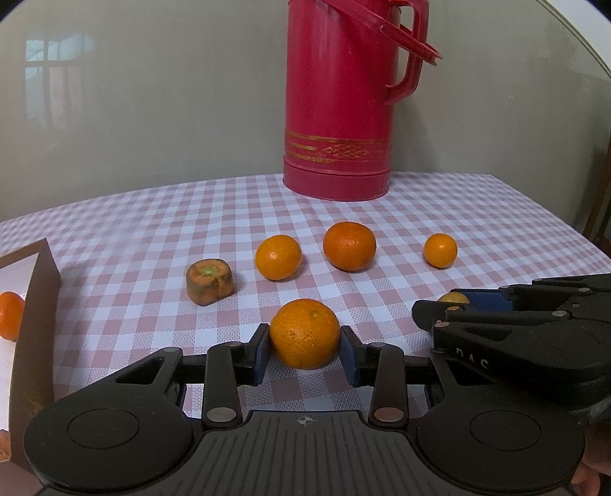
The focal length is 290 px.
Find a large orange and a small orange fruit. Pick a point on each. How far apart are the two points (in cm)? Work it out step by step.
Large orange: pixel (304, 329), depth ≈ 12.9 cm
Small orange fruit: pixel (278, 253), depth ≈ 20.3 cm
Difference in the image plane ≈ 4.2 cm
Depth difference = 20.3 - 12.9 = 7.4 cm
Straight-line distance = sqrt(difference in the image plane^2 + depth difference^2) = sqrt(4.2^2 + 7.4^2) = 8.5 cm
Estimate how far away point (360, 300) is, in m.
0.20
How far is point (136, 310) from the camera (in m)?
0.18
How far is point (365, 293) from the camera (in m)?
0.21
